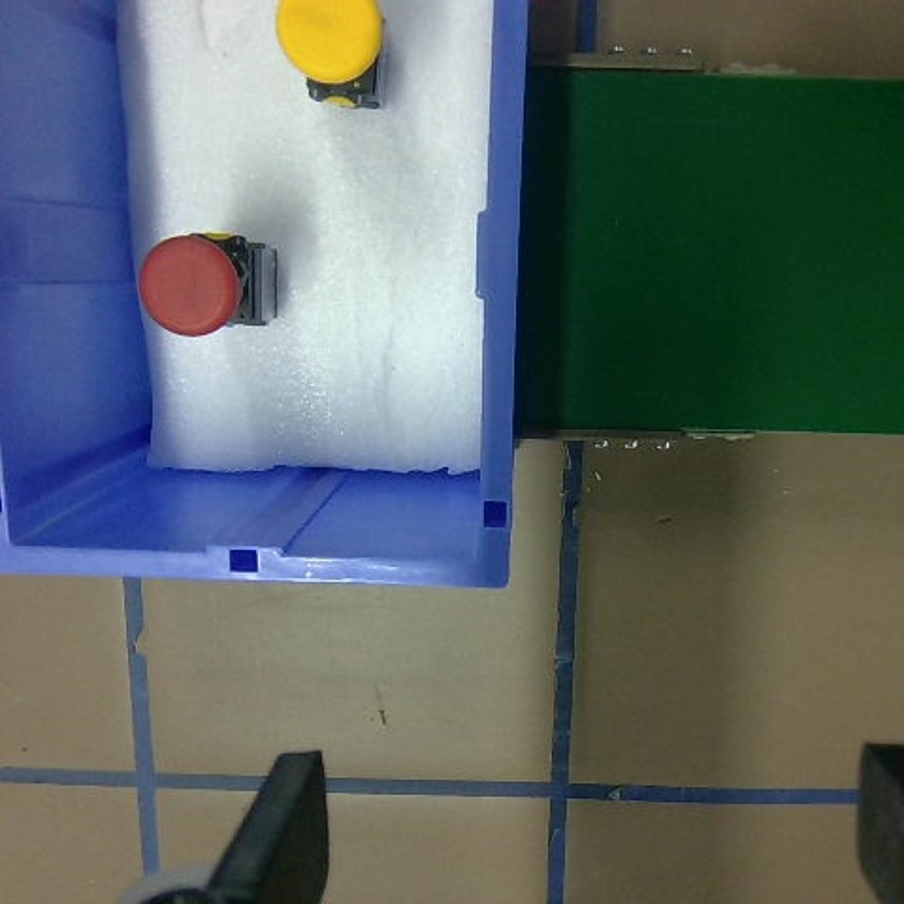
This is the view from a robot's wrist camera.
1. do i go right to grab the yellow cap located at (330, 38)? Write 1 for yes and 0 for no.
0
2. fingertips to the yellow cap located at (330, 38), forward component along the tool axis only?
18.3 cm.
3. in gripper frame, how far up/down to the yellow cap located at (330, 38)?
It's 19.1 cm up.
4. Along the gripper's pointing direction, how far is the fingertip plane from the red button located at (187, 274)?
The red button located at (187, 274): 19.0 cm.
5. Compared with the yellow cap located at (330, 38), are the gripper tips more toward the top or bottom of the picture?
The gripper tips are nearer the bottom of the picture than the yellow cap located at (330, 38).
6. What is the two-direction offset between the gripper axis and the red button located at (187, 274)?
Shift 14.2 cm left and 10.7 cm up.
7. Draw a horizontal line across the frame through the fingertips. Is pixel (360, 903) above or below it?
In the frame, pixel (360, 903) is below the fingertips.
